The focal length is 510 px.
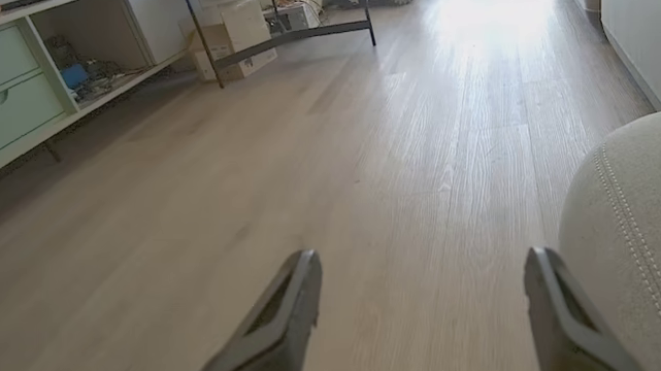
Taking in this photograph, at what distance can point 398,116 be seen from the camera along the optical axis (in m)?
1.576

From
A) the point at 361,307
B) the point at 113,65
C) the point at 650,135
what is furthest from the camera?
the point at 113,65

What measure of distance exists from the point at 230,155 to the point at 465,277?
103.0cm

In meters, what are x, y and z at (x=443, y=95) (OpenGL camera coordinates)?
(0.367, 0.291, -1.636)

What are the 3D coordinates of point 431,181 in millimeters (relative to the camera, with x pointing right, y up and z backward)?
(230, 6, -1158)

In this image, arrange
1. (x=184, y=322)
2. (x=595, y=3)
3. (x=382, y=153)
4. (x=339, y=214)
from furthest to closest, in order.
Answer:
(x=595, y=3), (x=382, y=153), (x=339, y=214), (x=184, y=322)

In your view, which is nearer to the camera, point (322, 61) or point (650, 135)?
point (650, 135)

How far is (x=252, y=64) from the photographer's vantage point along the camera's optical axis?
263.8 cm

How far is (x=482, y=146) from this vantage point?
1236mm

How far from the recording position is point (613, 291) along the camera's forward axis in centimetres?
32.3

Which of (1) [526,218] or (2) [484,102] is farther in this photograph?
(2) [484,102]

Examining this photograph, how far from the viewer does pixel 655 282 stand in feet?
0.932

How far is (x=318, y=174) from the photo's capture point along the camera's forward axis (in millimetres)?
1370

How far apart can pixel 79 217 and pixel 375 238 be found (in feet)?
3.201

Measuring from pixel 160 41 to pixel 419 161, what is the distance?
5.237 feet

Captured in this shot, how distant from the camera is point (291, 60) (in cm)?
267.1

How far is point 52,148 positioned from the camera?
2.197 m

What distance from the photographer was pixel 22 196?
6.314ft

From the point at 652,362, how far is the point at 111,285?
3.731 ft

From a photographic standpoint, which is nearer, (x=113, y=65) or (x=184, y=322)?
(x=184, y=322)

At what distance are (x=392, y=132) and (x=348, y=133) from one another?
14.9cm

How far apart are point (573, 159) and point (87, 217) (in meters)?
1.319

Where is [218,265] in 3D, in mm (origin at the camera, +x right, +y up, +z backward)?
(-229, -168, -1127)
